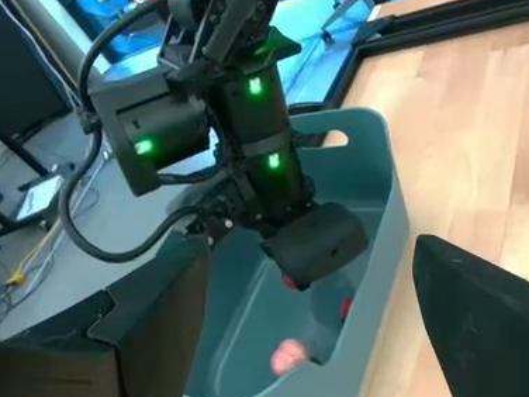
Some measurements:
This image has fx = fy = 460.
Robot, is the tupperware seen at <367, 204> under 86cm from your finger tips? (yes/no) Yes.
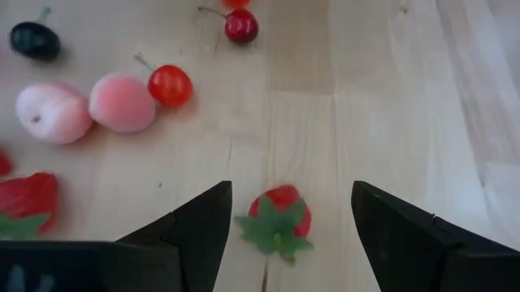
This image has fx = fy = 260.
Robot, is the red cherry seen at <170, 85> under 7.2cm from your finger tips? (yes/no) No.
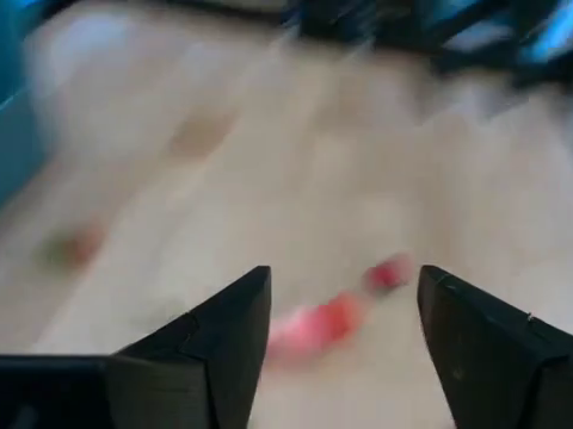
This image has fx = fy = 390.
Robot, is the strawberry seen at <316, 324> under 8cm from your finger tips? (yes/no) No.
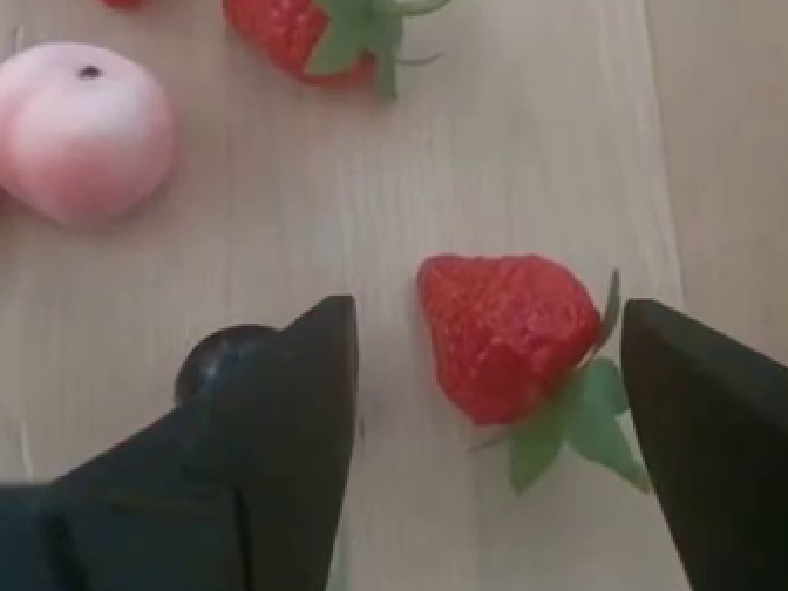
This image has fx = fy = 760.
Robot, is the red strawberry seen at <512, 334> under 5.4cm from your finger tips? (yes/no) Yes.
